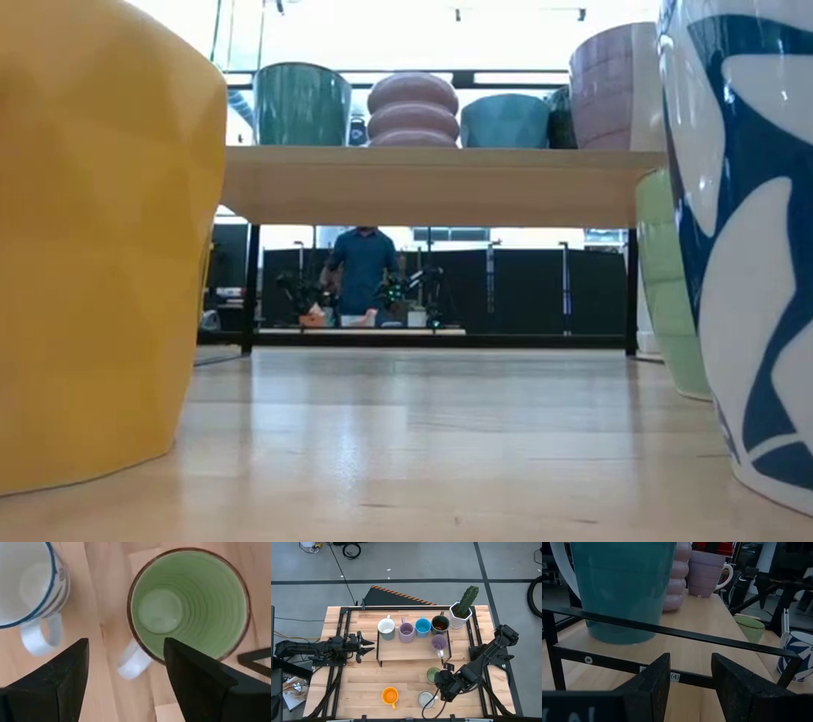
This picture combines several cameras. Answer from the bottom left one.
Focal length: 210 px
Prompt: The ribbed green ceramic mug at (x=189, y=608): how far in front of the fingers, along the direction the hand points? Use millimetres. Just the number.
Response: 115

Prompt: Is the pointing axis of your fingers within 35 millimeters of the ribbed green ceramic mug at (x=189, y=608)? Return a boolean.
Response: false

